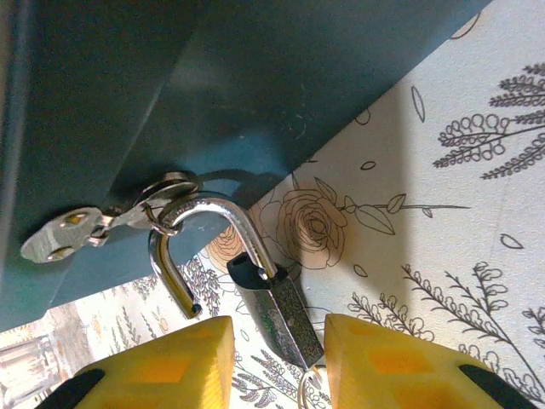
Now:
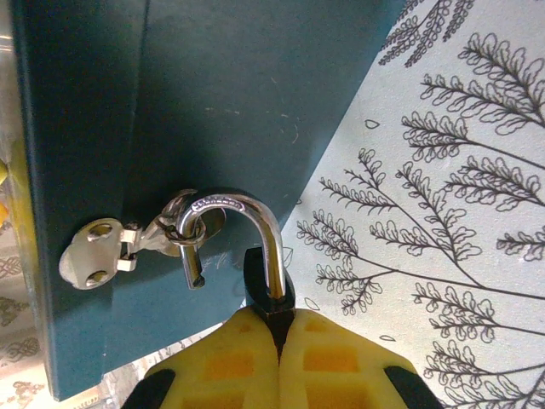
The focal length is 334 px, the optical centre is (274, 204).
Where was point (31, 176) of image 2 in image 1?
moved
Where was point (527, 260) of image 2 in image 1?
out of view
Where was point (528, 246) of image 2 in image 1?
out of view
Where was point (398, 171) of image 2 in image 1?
[530, 310]
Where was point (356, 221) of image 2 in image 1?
[441, 330]
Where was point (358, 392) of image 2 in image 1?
on the gripper
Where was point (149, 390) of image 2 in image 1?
on the gripper
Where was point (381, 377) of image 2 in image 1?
on the gripper
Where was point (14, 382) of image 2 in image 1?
out of view
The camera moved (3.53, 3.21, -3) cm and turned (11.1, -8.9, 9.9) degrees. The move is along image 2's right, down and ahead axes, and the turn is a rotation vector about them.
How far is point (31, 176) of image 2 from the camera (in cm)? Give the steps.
Match in image 1: it moved, so can't triangulate
Estimated depth: about 5.3 cm
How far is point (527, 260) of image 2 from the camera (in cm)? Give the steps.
Match in image 1: out of view, so can't triangulate
Estimated depth: about 6.7 cm
